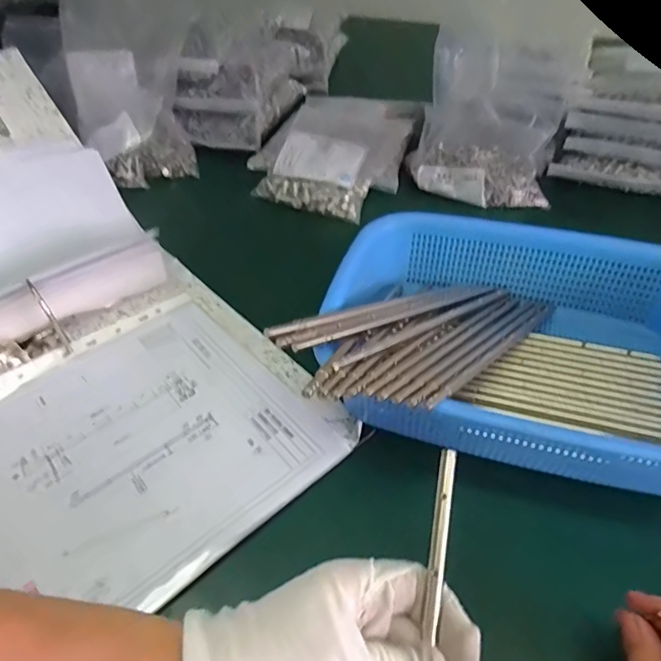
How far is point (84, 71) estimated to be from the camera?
61.5 centimetres

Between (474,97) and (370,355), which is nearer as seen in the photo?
(370,355)

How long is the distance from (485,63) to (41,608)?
0.588 meters

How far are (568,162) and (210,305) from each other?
17.17 inches

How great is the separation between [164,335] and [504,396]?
28.5 centimetres

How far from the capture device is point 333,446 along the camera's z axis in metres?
0.358

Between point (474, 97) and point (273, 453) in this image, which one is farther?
point (474, 97)

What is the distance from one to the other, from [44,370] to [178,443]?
14.0 cm

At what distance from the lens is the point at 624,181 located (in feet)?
1.864

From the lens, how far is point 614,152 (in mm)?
558

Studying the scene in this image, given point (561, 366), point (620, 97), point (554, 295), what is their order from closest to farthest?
point (561, 366), point (554, 295), point (620, 97)

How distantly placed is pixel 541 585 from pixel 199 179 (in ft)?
1.895

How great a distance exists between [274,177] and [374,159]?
0.388ft

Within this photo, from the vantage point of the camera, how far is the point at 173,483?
34.3 centimetres

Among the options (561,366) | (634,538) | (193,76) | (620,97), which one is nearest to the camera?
(634,538)

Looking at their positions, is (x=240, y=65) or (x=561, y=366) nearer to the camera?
(x=561, y=366)

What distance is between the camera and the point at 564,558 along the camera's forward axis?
33.4 cm

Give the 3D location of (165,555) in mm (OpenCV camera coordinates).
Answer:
(-100, 137, 308)

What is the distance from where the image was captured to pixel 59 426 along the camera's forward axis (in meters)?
0.371

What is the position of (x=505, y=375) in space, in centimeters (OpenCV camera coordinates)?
(13.7, 3.5, 39.3)

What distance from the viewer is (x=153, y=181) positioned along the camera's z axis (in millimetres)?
623

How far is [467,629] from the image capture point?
0.720 ft

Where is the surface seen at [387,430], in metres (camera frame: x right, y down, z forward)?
(0.042, 0.074, 0.372)
